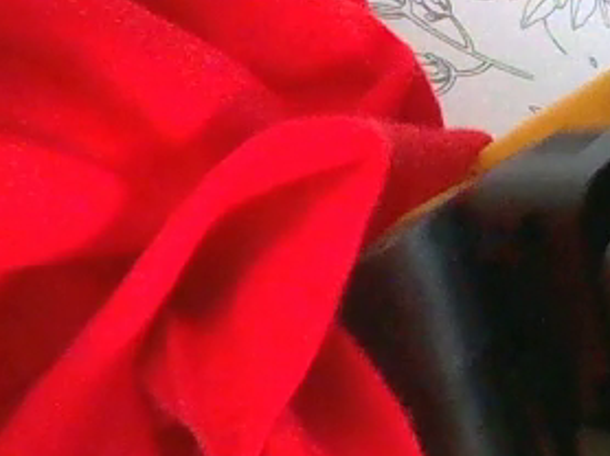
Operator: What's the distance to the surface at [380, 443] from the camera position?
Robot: 89 mm
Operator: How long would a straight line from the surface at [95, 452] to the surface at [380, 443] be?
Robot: 62 mm
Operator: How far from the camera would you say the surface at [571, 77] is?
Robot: 234 mm
